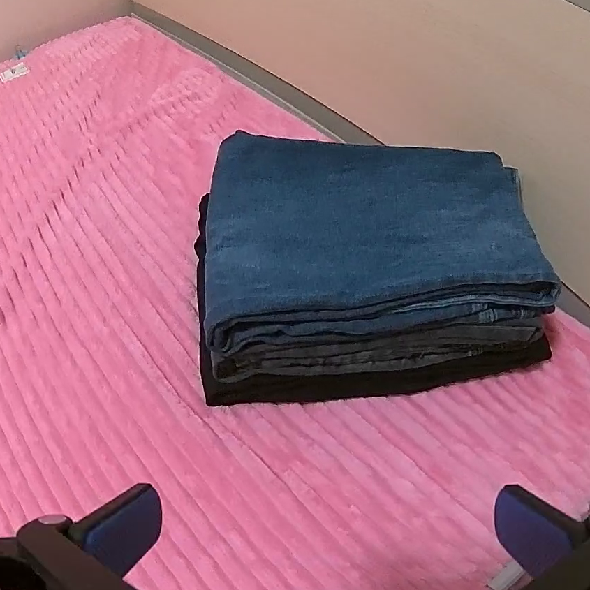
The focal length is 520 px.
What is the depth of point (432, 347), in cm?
44.4
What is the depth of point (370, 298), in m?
0.412
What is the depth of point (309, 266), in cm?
43.2
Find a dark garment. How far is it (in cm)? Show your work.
Position in the image: (329, 241)
Edge pixels: (207, 255), (553, 270)
Size in pixels = √((553 - 207)² + (270 - 255)²) = 346 px
True size ≈ 30.7 cm
Distance = focal length × true size / size in pixels = 520 × 30.7 / 346 = 46.1 cm
